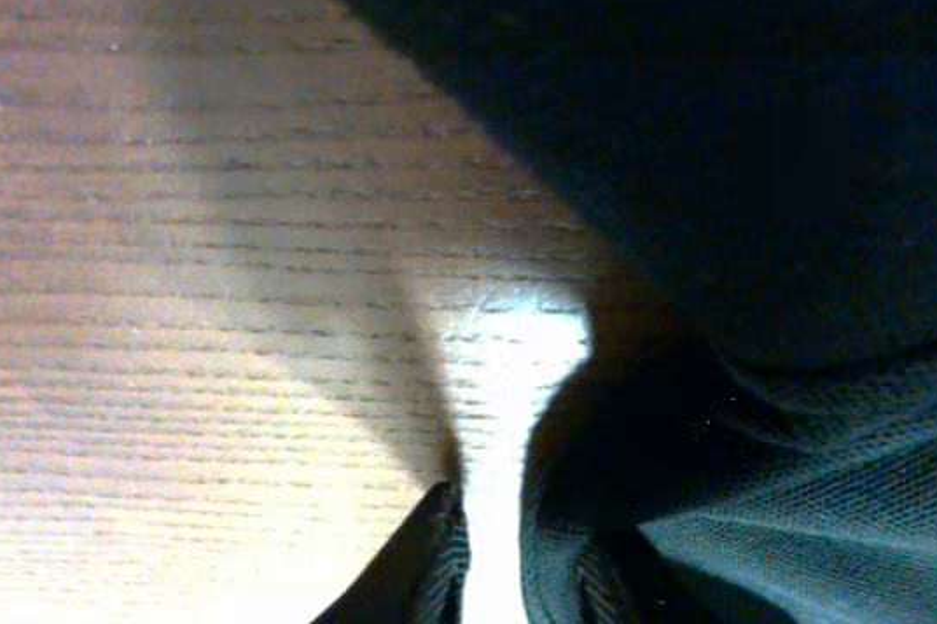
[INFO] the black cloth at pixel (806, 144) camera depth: 0.053 m.
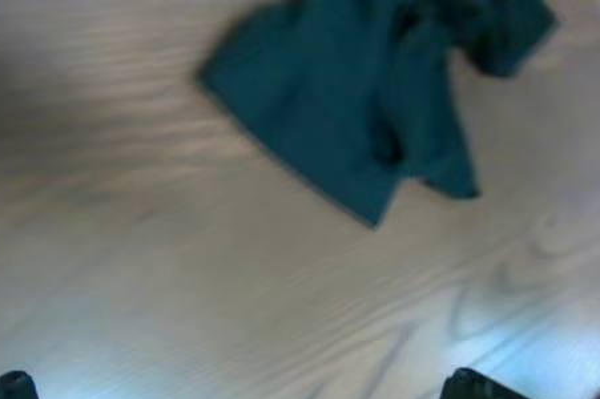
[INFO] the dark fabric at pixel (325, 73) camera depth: 0.348 m.
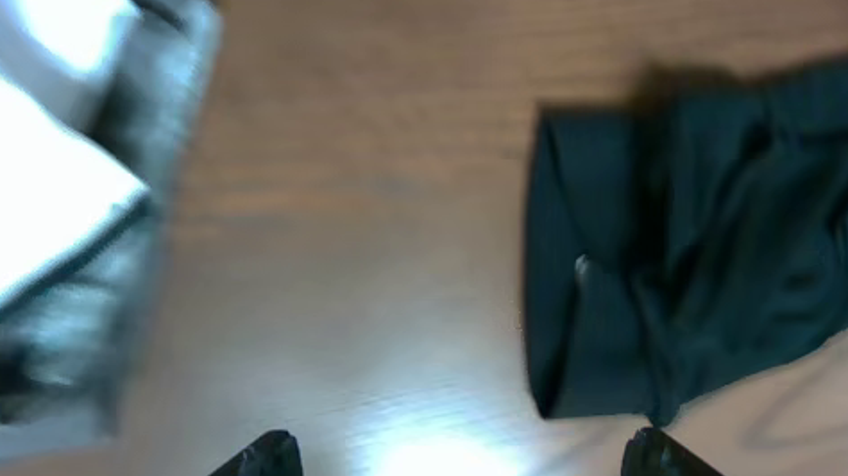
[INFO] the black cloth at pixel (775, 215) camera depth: 0.353 m.
